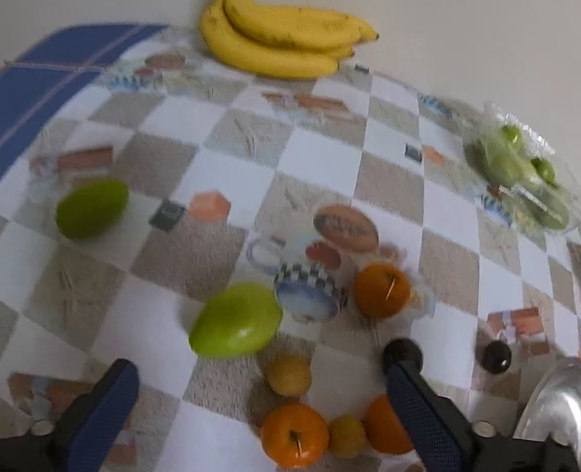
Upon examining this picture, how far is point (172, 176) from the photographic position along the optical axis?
0.772ft

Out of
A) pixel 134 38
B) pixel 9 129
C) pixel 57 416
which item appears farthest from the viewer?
pixel 134 38

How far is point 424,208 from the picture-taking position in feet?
0.887

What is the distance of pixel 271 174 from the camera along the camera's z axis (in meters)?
0.254

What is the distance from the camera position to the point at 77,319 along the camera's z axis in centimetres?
16.6

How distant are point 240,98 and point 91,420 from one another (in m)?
0.309

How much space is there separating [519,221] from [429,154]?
139 millimetres

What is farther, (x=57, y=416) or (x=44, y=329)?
(x=44, y=329)

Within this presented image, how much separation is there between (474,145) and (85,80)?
501 millimetres

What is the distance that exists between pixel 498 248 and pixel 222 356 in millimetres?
280

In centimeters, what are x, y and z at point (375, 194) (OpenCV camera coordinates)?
(7.4, -3.7, 26.5)

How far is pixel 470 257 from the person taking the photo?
25.5 centimetres

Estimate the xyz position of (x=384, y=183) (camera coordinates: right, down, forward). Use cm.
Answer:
(8.5, -4.9, 27.4)

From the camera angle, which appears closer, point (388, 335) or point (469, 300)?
point (388, 335)

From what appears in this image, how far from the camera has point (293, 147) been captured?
27.4 centimetres

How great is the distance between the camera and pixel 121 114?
0.867 feet

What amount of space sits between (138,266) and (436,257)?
23.1 centimetres

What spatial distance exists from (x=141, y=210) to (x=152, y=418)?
147 millimetres

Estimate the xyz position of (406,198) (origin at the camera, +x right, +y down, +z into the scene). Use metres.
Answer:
(0.105, -0.035, 0.271)

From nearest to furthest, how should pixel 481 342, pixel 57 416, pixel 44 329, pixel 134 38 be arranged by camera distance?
pixel 57 416 → pixel 44 329 → pixel 481 342 → pixel 134 38

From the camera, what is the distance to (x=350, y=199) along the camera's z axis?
0.256 m

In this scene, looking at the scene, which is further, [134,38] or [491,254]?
[134,38]

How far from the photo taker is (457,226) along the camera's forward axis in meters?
0.269
